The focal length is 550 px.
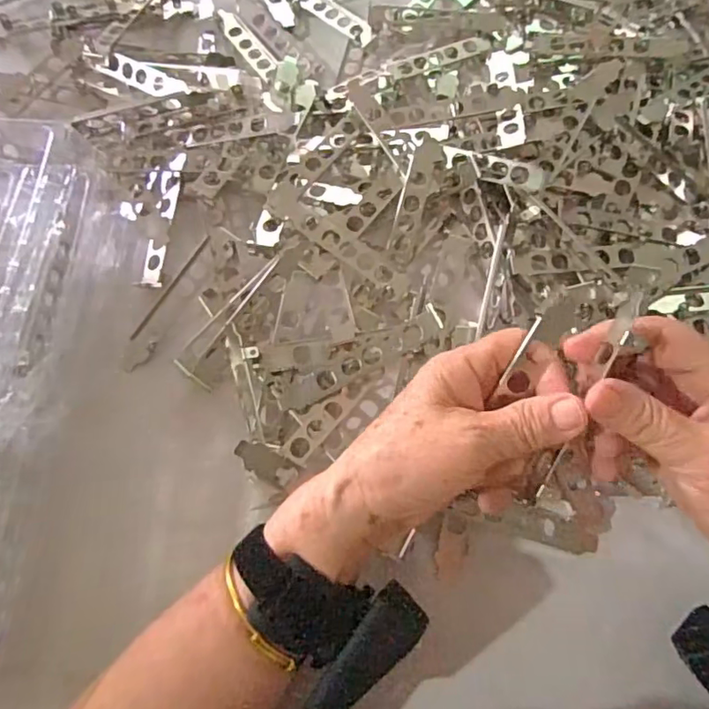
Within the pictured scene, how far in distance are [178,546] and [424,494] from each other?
0.599 feet

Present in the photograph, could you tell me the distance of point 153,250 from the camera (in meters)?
0.42

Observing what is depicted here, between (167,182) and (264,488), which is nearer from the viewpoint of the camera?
(264,488)

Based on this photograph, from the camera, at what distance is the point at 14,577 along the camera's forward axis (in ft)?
1.10

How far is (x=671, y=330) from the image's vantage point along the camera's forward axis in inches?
10.73

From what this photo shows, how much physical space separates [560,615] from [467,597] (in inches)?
2.34

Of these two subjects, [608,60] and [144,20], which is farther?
[144,20]

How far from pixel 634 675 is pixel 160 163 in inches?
19.02

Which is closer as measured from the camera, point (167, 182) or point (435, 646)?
point (435, 646)

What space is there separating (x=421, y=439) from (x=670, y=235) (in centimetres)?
26.5

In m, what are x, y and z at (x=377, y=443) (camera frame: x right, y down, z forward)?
(0.012, 0.043, 0.280)

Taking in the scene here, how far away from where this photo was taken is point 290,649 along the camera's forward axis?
287 millimetres

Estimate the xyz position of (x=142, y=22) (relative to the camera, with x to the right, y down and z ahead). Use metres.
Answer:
(-0.191, -0.300, 0.473)

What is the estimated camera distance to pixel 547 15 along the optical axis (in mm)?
451

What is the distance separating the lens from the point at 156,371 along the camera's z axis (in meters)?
0.40

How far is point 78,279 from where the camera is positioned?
380 millimetres

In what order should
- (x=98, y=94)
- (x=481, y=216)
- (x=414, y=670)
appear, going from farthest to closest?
1. (x=98, y=94)
2. (x=481, y=216)
3. (x=414, y=670)

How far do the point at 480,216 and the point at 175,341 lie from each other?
24.4 centimetres

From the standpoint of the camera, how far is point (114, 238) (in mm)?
403

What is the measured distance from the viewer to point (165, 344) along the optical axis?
40.2 centimetres

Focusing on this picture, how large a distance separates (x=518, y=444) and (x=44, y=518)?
0.28 meters

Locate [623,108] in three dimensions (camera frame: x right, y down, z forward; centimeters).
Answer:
(21.3, -19.5, 40.5)

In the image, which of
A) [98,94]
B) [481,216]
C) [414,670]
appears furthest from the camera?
[98,94]
